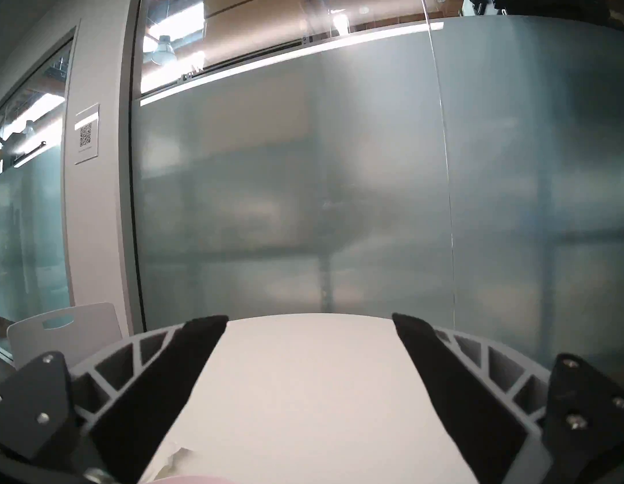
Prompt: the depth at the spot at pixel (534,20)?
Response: ~73.7 centimeters.

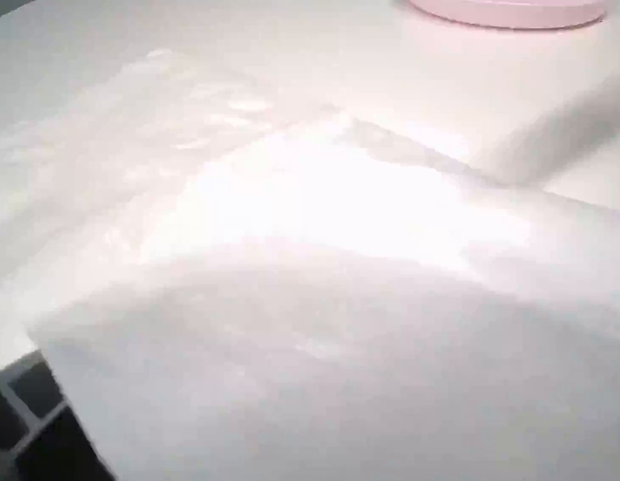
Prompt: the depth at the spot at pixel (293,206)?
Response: ~16.0 centimeters.

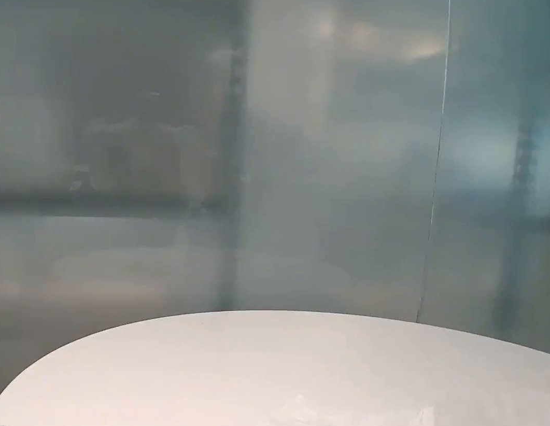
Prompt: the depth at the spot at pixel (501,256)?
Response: ~131.5 centimeters.

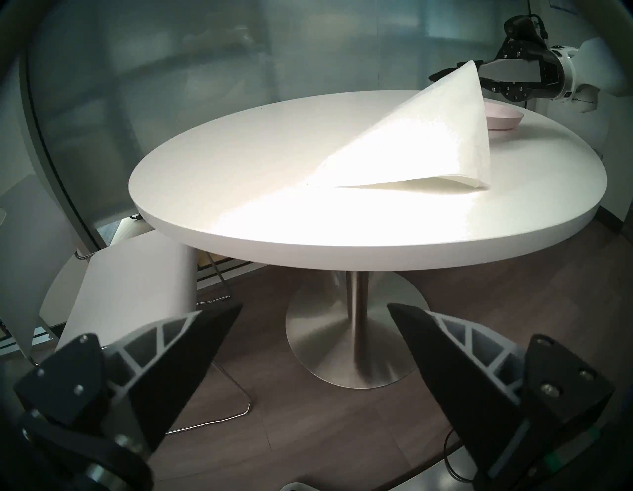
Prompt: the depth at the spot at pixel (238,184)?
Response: ~25.7 centimeters.

